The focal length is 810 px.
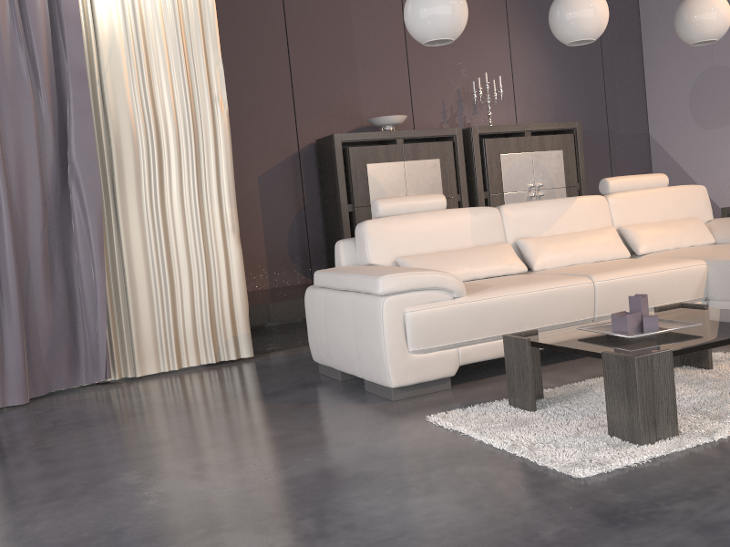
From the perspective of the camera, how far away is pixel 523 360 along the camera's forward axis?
2921 mm

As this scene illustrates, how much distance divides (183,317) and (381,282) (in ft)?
5.66

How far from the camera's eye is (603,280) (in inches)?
147

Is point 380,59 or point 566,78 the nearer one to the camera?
point 380,59

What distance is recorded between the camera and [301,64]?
6065 mm

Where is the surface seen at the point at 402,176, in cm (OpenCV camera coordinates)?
(28, -72, 598)

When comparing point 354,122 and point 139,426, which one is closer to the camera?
point 139,426

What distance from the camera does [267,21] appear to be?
19.5 feet

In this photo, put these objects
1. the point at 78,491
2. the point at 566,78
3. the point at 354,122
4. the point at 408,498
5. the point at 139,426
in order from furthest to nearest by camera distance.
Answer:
1. the point at 566,78
2. the point at 354,122
3. the point at 139,426
4. the point at 78,491
5. the point at 408,498

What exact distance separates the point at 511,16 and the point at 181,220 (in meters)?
3.72

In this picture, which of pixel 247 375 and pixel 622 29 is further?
pixel 622 29

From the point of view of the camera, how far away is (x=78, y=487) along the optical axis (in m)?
2.64

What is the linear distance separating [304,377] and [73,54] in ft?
6.73

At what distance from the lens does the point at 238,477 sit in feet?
8.42

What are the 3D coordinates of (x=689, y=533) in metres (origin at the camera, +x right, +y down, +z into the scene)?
(0.73, 0.58, 1.81)

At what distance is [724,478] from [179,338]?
3.20 meters

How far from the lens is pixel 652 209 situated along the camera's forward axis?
4.73m

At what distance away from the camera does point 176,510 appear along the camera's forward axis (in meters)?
2.33

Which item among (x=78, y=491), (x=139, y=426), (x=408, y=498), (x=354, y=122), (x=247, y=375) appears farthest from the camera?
(x=354, y=122)

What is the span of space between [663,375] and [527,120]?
4795mm

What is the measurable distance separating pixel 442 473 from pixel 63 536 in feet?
3.50

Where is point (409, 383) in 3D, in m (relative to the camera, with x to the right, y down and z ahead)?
(0.19, 0.46, 3.35)

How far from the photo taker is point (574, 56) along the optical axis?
7113 millimetres
